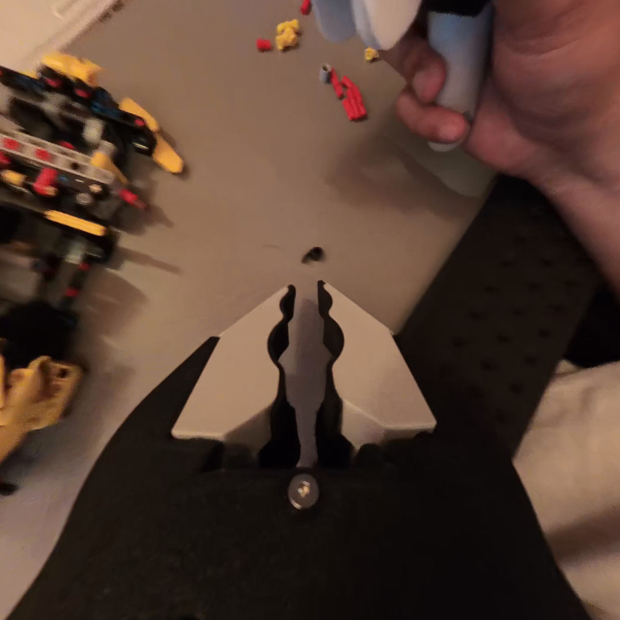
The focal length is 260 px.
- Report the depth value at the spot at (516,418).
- Its depth is about 15.9 cm.
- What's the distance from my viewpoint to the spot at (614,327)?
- Roughly 21.8 cm.
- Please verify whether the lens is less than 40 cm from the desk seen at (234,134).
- yep
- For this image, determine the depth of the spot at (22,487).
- The spot at (22,487) sits about 13.8 cm away.
